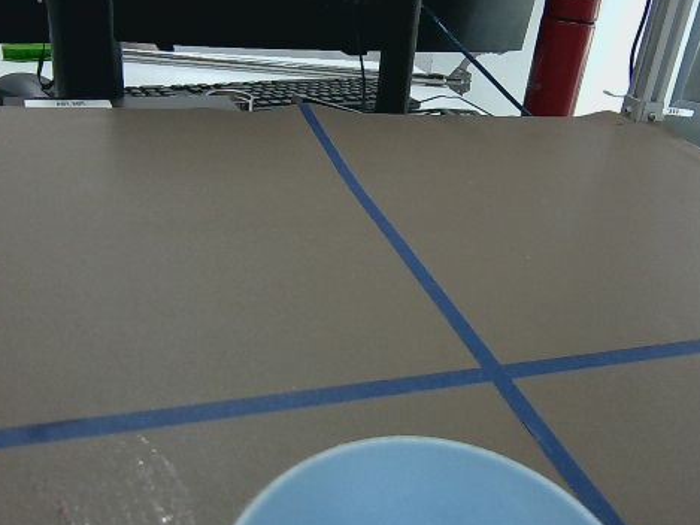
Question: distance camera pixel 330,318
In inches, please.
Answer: about 13.6 inches

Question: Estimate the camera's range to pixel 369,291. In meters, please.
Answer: about 0.373 meters

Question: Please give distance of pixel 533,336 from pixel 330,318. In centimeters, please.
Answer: about 10.4 centimeters

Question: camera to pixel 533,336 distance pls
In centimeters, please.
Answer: about 35.0 centimeters

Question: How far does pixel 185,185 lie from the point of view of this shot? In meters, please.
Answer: about 0.470 meters

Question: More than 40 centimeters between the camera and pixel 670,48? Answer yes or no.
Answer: yes

